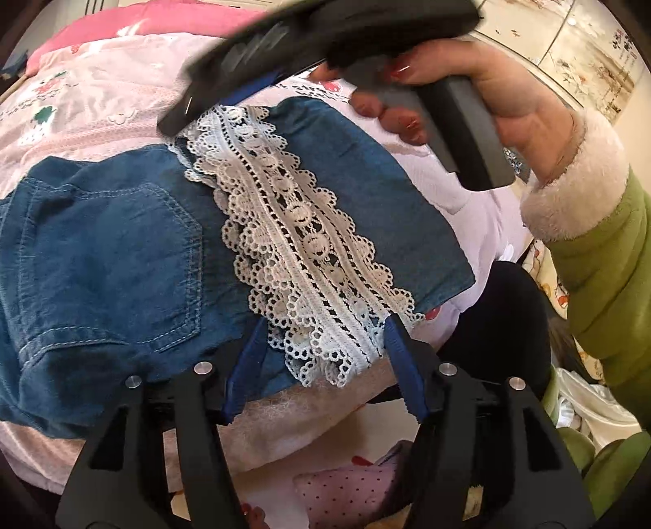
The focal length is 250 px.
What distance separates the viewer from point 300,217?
0.412ft

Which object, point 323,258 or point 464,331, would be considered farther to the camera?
point 464,331

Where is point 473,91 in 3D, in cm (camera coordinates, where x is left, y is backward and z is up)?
(-7.1, -8.3, 8.0)

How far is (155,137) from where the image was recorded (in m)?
0.154

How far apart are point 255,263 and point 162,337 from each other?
0.055 meters

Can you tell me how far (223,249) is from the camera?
0.114 m

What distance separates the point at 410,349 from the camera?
8.7 cm

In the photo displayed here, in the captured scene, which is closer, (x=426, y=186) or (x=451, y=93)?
(x=451, y=93)

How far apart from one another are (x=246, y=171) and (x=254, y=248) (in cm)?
4.8

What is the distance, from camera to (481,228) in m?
0.268

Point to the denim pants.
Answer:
(106,261)

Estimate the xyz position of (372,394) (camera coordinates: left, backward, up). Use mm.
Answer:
(-30, -137, -83)

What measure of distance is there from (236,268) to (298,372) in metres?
0.055

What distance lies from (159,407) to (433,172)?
345mm

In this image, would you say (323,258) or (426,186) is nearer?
(323,258)

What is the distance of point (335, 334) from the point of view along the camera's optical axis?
0.347ft

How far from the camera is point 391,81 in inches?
3.63

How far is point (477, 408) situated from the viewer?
0.055m
